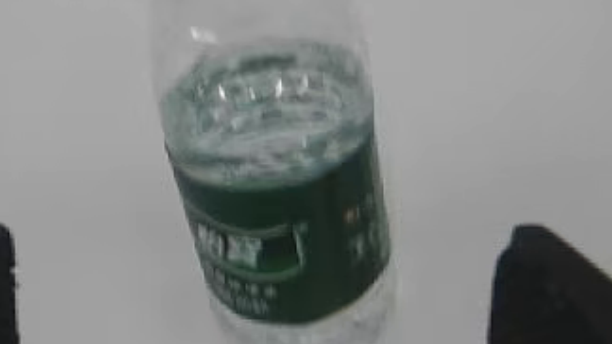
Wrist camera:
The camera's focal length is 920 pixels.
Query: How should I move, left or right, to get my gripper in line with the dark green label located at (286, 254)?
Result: Right, as far as I can tell.
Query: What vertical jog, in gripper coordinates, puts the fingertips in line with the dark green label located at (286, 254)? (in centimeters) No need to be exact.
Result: Go 8 cm down.
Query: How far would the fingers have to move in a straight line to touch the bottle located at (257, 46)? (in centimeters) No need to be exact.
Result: That's about 12 cm.
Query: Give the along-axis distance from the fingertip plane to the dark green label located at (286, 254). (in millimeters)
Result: 107 mm in the pointing direction.
